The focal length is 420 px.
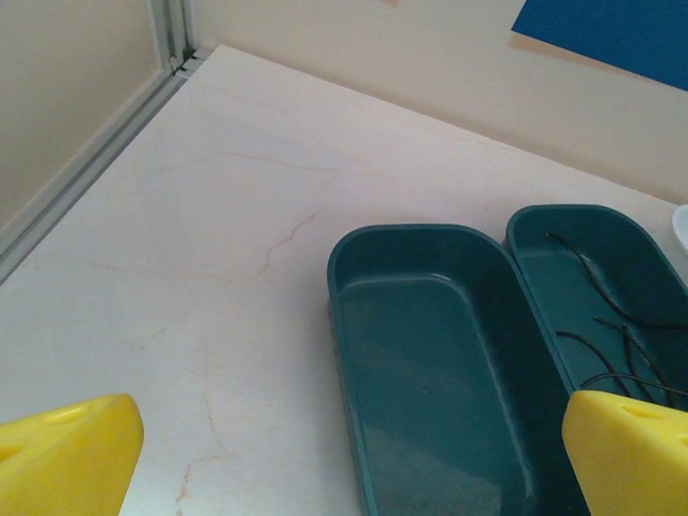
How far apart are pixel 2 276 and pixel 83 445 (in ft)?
1.128

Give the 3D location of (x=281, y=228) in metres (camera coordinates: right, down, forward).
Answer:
(-0.061, -0.028, 0.407)

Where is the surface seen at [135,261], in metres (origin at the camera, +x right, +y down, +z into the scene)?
(-0.178, 0.004, 0.358)

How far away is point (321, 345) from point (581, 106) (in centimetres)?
42.4

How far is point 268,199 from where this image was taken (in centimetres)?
42.3

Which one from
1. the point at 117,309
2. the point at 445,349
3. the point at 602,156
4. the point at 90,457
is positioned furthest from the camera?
the point at 602,156

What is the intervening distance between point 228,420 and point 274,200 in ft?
0.699

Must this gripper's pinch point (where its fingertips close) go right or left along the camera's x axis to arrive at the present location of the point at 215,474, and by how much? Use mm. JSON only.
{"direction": "left", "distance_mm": 89}

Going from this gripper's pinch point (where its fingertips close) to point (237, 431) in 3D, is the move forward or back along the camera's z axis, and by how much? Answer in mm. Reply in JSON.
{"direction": "forward", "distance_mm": 207}

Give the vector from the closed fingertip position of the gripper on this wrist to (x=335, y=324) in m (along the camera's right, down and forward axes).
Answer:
(-0.008, 0.012, 0.201)

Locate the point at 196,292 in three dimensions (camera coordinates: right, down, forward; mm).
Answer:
(-124, 30, 353)

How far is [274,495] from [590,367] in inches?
11.79

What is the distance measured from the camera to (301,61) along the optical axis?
55.0 centimetres

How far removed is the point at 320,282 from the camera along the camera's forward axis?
0.383m

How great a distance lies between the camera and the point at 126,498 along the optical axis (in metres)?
0.266

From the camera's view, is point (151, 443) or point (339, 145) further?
point (339, 145)

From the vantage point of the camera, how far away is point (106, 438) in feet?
0.271

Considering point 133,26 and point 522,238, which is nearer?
point 522,238

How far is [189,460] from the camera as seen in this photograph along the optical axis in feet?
0.935

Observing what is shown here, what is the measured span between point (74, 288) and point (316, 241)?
20.6 centimetres

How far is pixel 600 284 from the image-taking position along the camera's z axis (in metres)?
0.447

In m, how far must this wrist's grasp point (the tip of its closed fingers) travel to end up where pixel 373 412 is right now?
0.247

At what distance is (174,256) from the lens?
368mm

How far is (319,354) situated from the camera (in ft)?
1.133

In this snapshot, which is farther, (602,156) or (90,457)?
(602,156)

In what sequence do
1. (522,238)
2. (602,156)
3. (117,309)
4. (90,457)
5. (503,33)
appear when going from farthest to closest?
(602,156) → (503,33) → (522,238) → (117,309) → (90,457)

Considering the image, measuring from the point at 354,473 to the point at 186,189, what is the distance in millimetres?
294
